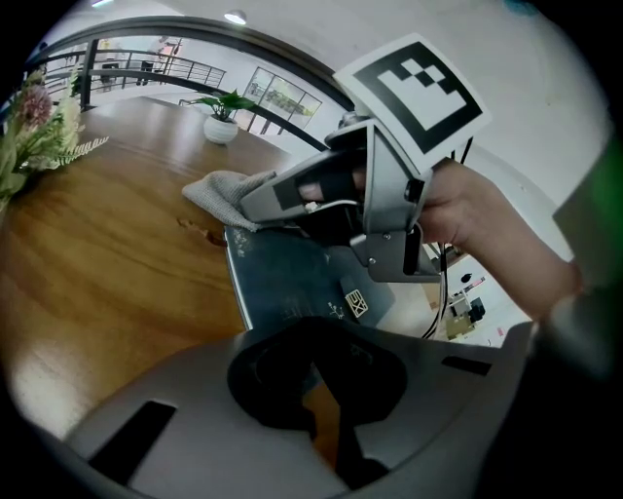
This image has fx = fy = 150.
**Question:** Where along the depth axis is the potted plant at 223,126, counting from the camera?
**Answer:** Approximately 18.0 cm.

**Question:** in the picture how much farther away the dark blue notebook at 291,277 is than point 331,148
**Answer:** 3.6 cm more distance.

**Question:** Tell me how far into the scene point 257,286 sits, measured from the camera.
**Answer:** 10.3 cm or so.

**Question:** I need the actual distance from the dark blue notebook at 291,277 to point 331,148, not the on-screen one.
**Answer:** Roughly 10.4 cm in a straight line.

**Question:** How long would a straight line from the potted plant at 223,126 to point 186,236 be?
**Answer:** That's roughly 20.9 cm.

**Question:** Give the depth of point 305,212 relative to the camera.
**Answer:** The camera is 11.3 cm from point 305,212.

**Question:** More than 5 cm between the camera and point 235,296? True or false?
**Answer:** True

**Question:** What distance is point 341,193 from the camera at?
**Answer:** About 10.6 cm.

